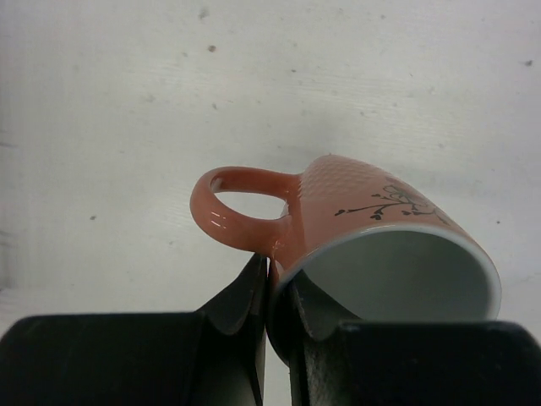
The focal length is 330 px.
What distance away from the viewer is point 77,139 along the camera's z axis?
12.32 inches

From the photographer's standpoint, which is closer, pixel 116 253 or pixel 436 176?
pixel 436 176

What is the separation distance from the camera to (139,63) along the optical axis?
288 millimetres

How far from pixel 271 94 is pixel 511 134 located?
0.196 metres

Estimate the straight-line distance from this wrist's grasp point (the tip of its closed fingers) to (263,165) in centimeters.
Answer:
15.6

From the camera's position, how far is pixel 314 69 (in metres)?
0.270

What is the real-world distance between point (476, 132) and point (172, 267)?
300 millimetres

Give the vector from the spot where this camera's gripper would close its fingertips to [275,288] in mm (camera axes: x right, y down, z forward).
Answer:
(1, 8, -41)

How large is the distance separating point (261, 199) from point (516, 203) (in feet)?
0.709

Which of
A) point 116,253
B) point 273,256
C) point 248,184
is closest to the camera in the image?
point 273,256

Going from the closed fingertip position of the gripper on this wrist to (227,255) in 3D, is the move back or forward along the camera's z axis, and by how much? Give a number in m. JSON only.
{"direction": "forward", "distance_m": 0.172}

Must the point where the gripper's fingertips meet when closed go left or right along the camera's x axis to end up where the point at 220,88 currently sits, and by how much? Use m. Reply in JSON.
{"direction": "left", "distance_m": 0.047}

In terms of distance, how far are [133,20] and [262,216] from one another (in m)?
0.202

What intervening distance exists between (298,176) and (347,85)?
0.447 feet

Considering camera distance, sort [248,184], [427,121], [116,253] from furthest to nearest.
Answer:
[116,253] > [427,121] > [248,184]

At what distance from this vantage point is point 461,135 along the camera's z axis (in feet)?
0.876

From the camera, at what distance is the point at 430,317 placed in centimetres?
13.7

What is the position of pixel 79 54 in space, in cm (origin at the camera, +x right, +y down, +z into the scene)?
(-17.6, -13.7, 29.3)

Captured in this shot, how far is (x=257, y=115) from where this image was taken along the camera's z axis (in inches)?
11.23

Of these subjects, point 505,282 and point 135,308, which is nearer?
point 505,282

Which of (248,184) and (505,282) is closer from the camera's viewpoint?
(248,184)

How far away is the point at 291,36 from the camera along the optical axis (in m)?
0.266

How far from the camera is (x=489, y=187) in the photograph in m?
0.274

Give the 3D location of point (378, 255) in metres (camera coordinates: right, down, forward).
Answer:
(0.047, 0.022, 0.154)

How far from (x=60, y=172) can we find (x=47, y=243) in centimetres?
8.1

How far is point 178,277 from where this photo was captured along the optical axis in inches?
13.16

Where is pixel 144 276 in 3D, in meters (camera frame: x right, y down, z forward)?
(-0.137, 0.070, 0.340)
